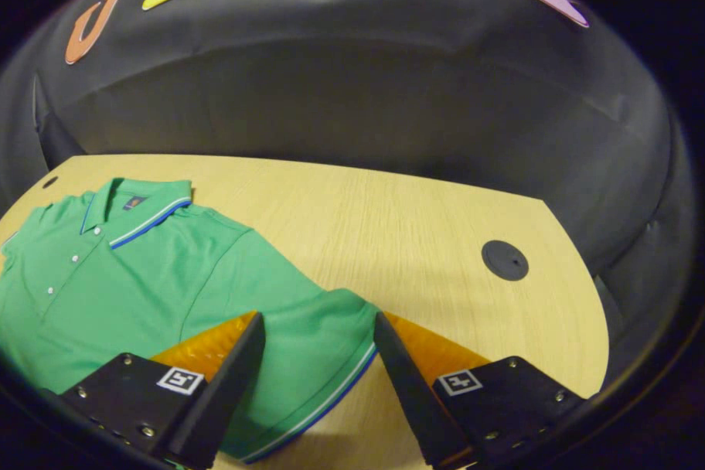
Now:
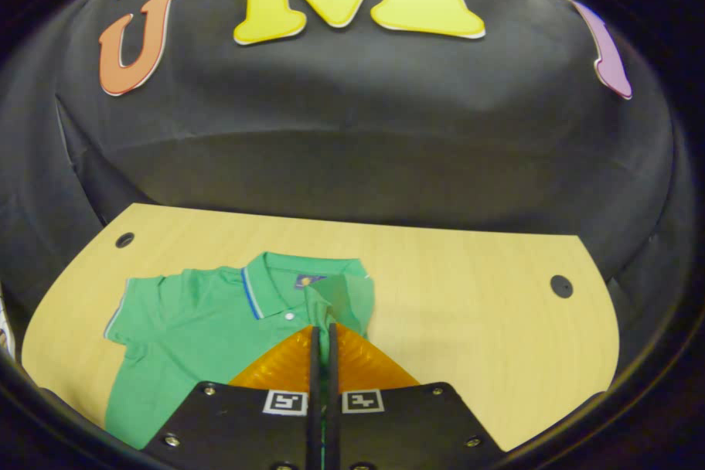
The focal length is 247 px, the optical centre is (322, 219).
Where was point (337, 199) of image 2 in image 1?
[197, 129]
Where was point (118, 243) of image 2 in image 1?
[45, 186]
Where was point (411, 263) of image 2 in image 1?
[243, 193]
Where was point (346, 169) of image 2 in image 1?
[200, 94]
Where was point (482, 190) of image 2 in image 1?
[359, 104]
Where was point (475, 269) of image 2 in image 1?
[335, 206]
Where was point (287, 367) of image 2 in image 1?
on the gripper
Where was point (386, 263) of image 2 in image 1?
[215, 191]
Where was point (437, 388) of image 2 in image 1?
on the gripper
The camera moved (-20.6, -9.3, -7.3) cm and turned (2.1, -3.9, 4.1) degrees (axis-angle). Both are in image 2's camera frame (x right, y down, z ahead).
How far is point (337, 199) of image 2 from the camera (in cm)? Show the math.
Same point in image 1: (197, 129)
Lens distortion: too large to triangulate
Estimated depth ≈ 41.4 cm
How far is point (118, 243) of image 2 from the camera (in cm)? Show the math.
Same point in image 1: (45, 186)
Lens distortion: too large to triangulate
Estimated depth ≈ 39.7 cm
